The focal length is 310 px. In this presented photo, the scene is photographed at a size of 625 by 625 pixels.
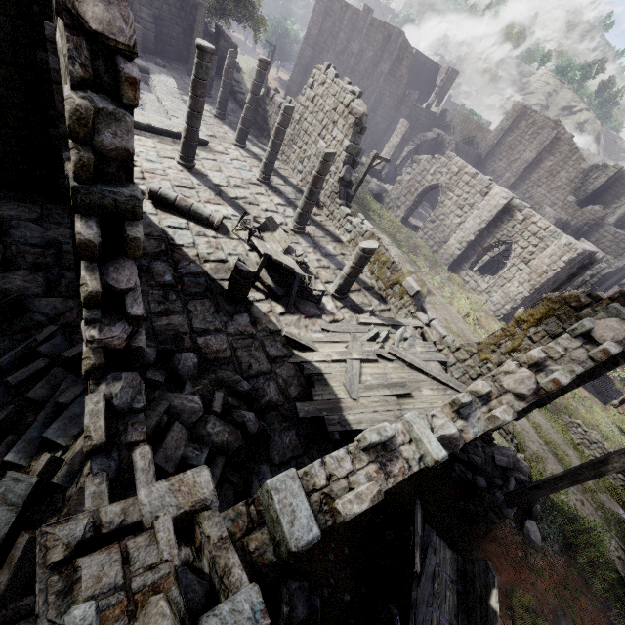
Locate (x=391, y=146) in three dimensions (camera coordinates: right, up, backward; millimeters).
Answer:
(7814, 16453, -31062)

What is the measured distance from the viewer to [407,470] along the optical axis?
187 inches

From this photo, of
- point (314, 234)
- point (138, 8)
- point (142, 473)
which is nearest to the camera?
point (142, 473)

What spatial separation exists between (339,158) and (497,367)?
10.7 metres

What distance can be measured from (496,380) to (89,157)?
7.49m

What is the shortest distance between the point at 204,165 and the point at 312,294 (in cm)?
767

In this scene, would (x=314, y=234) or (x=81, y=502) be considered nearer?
(x=81, y=502)

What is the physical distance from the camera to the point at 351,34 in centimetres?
3619

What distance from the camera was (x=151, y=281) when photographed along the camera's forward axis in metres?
7.71

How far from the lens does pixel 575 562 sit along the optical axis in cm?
940

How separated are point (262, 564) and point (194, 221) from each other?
30.7 ft

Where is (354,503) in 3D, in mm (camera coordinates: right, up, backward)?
(562, -2527, -4137)

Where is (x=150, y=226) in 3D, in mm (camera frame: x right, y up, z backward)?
(-4659, 2491, -9008)

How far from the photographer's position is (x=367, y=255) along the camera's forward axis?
9.62 meters

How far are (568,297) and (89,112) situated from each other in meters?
9.91

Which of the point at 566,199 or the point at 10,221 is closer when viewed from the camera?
the point at 10,221

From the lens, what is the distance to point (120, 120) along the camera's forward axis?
143 inches

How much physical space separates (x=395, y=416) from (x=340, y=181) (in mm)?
10864

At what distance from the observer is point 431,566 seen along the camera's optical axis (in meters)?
6.41

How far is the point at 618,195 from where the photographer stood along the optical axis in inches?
1437

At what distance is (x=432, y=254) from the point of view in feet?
75.6

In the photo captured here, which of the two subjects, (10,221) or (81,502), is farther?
(10,221)

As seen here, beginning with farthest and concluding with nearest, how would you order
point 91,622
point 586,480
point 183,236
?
point 183,236 → point 586,480 → point 91,622
